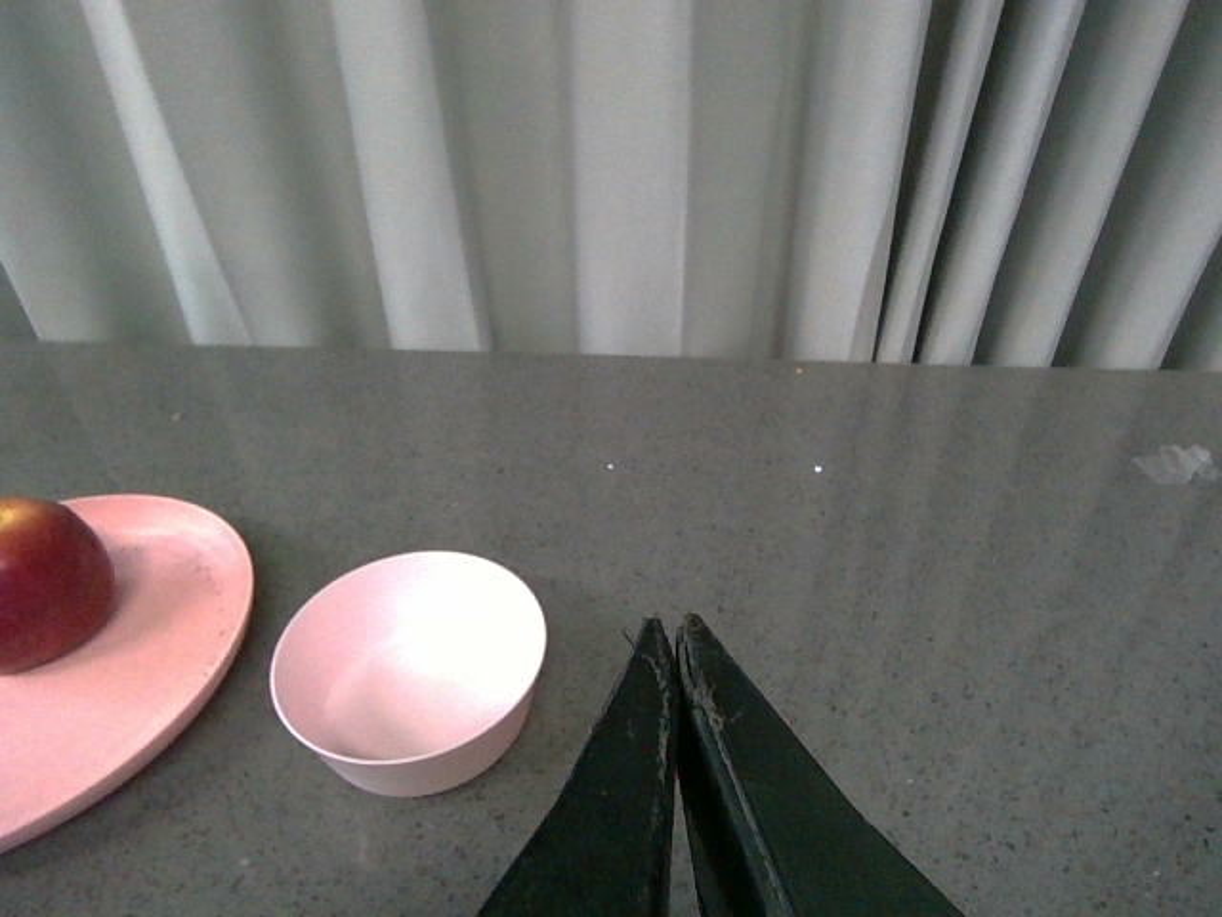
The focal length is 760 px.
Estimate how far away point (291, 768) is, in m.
0.340
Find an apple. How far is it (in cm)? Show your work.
Position in the image: (58, 572)
Edge pixels: (58, 505), (58, 656)
Size in the image = 656 - 505 = 151 px
Actual size ≈ 7.6 cm
Depth = focal length · actual size / size in the image = 760 · 7.6 / 151 = 38.3 cm
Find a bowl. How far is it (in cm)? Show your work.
Position in the image: (405, 669)
Edge pixels: (330, 767), (497, 566)
Size in the image = √((497 - 330)² + (767 - 566)²) = 261 px
Actual size ≈ 12.2 cm
Depth = focal length · actual size / size in the image = 760 · 12.2 / 261 = 35.5 cm
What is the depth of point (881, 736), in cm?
35.3
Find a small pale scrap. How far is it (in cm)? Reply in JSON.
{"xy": [1173, 467], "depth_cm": 54.0}
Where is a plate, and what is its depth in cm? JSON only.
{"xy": [86, 717], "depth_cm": 35.9}
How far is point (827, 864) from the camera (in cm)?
6.1
